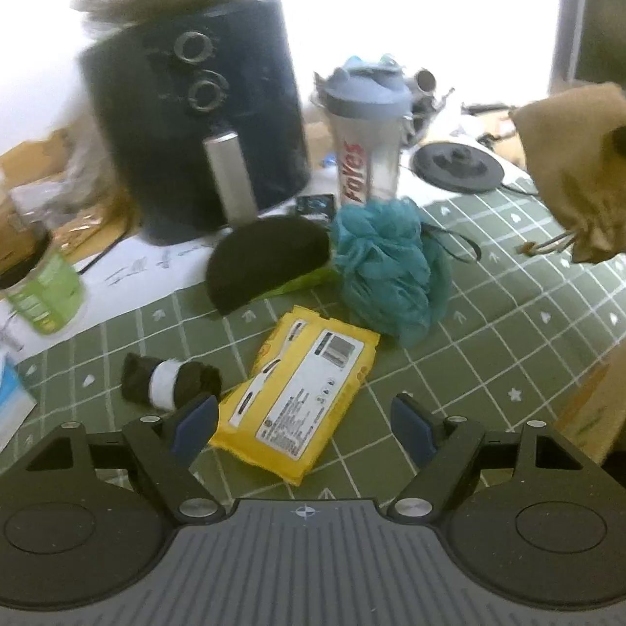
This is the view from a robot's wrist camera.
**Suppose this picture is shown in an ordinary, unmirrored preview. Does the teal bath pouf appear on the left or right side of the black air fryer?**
right

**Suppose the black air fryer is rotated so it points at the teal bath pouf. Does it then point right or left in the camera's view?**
right

